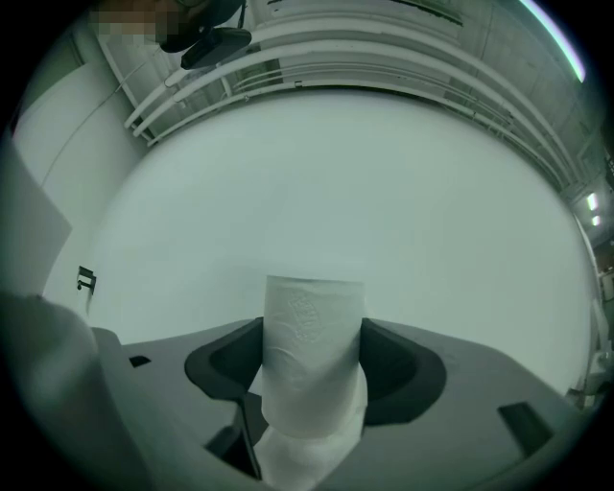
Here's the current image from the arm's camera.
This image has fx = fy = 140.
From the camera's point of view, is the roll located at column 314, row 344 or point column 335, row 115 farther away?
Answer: Point column 335, row 115, by depth.
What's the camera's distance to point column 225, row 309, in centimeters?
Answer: About 20.8 centimeters.
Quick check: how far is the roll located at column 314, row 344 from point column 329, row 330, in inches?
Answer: The distance is about 0.5 inches.
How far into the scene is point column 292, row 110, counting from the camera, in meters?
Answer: 0.587 meters, roughly.
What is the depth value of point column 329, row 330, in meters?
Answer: That's 0.075 meters.
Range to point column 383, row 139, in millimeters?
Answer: About 377 millimeters from the camera.
